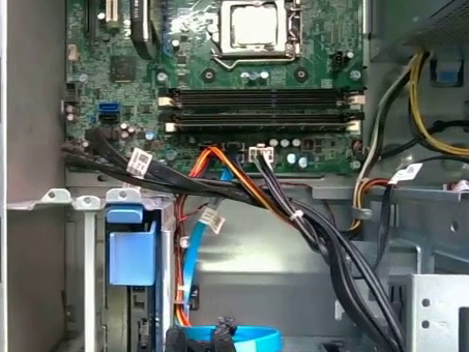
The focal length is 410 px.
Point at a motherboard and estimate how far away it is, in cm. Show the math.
Pixel: (211, 37)
Edges: (68, 51), (363, 53)
Span in pixels = √((363 - 68)² + (53 - 51)²) = 295 px
Actual span ≈ 24.3 cm
Distance = focal length × actual span / span in pixels = 410 × 24.3 / 295 = 33.8 cm
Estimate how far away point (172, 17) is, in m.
0.341
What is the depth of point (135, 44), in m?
0.285
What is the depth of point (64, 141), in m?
0.345
